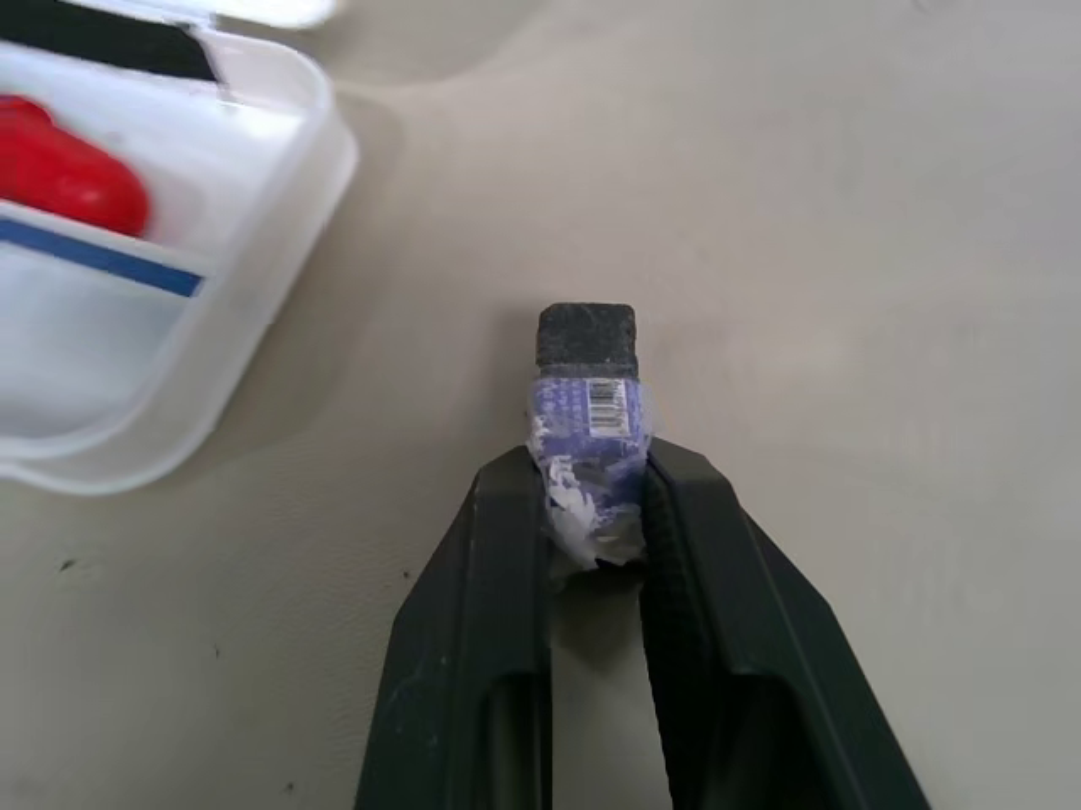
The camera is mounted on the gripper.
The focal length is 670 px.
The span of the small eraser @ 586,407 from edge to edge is 0.016 m.
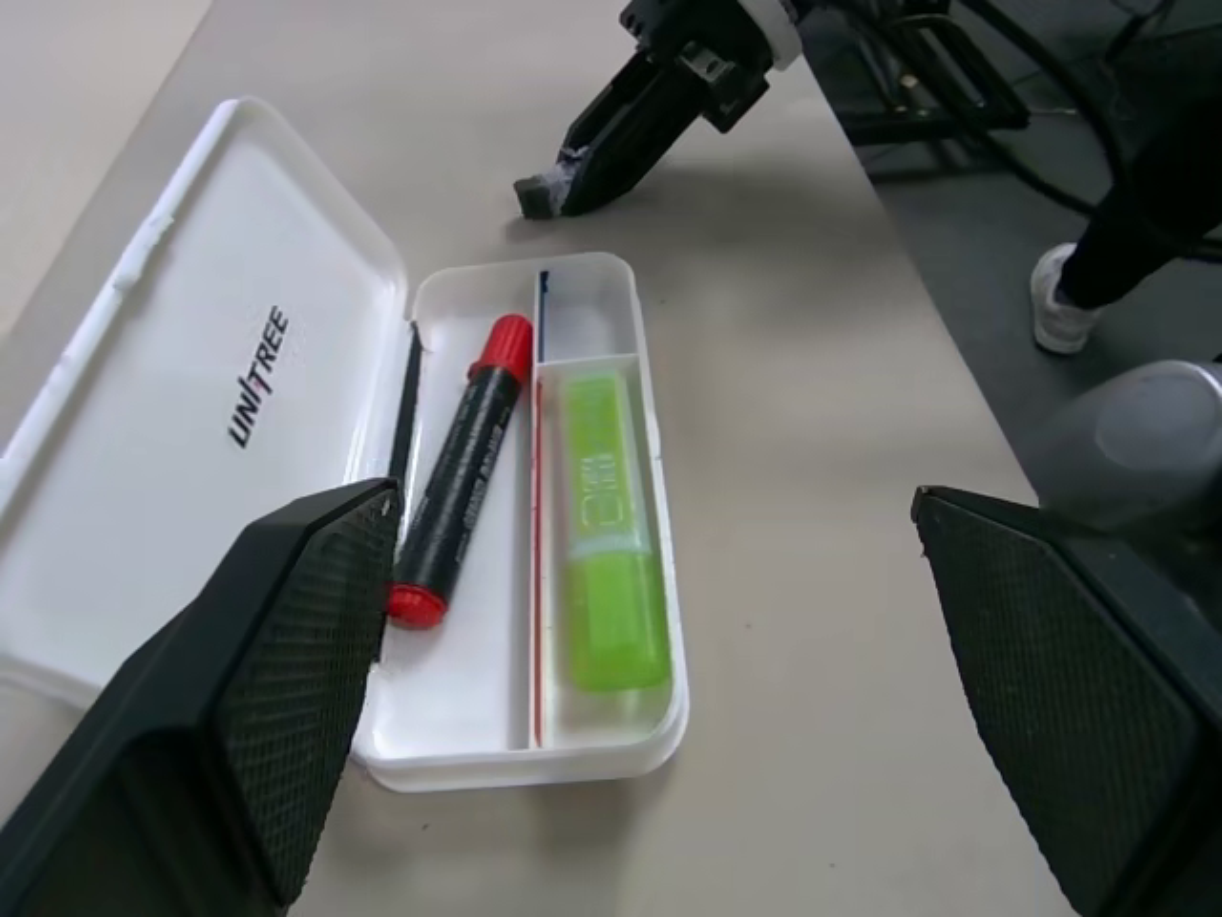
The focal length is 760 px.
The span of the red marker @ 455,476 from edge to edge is 0.016 m.
